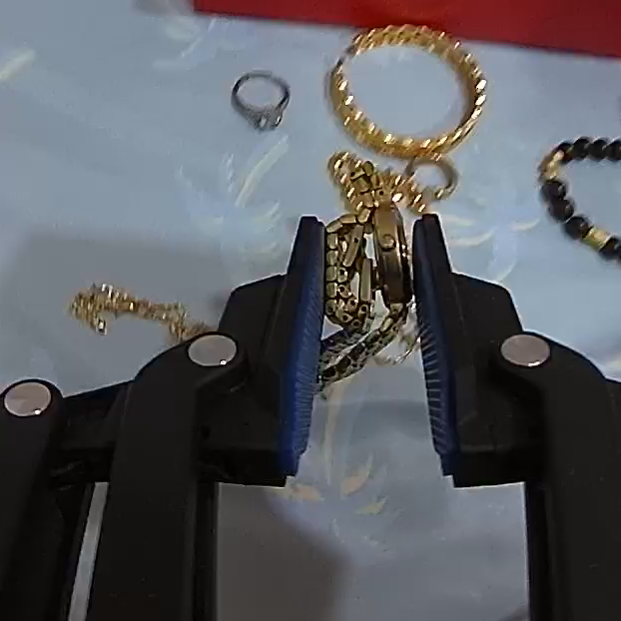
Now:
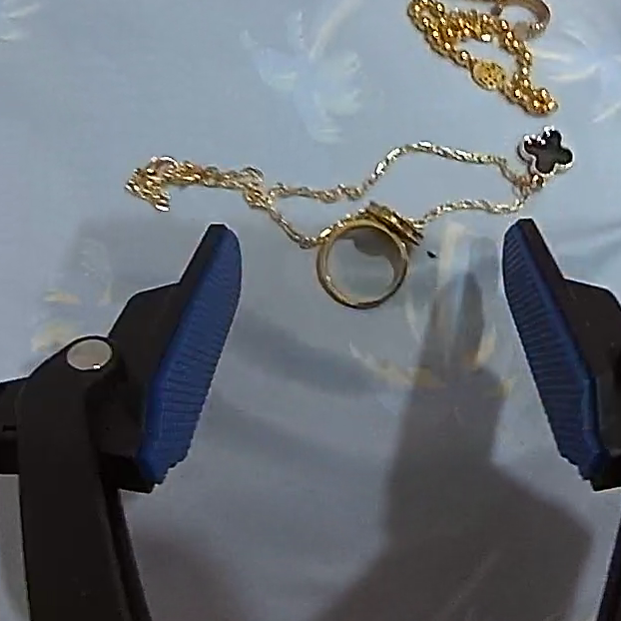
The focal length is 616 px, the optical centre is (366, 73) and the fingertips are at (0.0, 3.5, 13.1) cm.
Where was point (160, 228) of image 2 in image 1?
[98, 347]
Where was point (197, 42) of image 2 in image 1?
[137, 173]
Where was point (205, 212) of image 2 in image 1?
[137, 340]
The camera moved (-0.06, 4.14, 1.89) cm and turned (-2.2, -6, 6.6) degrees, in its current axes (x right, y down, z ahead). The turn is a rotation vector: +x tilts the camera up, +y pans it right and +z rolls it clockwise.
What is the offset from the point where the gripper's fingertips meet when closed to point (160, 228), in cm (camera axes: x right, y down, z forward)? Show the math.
Same point in image 1: (98, 347)
Lens distortion: too large to triangulate
Estimated depth ≈ 14.0 cm
Right of the camera ≈ -5.0 cm
Down from the camera ≈ 3.8 cm
Offset = (right, down, depth) - fingertips = (-5.0, 3.8, 14.0) - (0.0, 3.5, 13.1) = (-5.0, 0.3, 0.9) cm
Between the fingers? maybe
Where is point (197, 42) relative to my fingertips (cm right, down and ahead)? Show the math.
Same point in image 1: (137, 173)
Lens distortion: too large to triangulate
Estimated depth ≈ 17.6 cm
Right of the camera ≈ -5.0 cm
Down from the camera ≈ -0.9 cm
Offset = (right, down, depth) - fingertips = (-5.0, -0.9, 17.6) - (0.0, 3.5, 13.1) = (-5.0, -4.4, 4.5) cm
Between the fingers? no
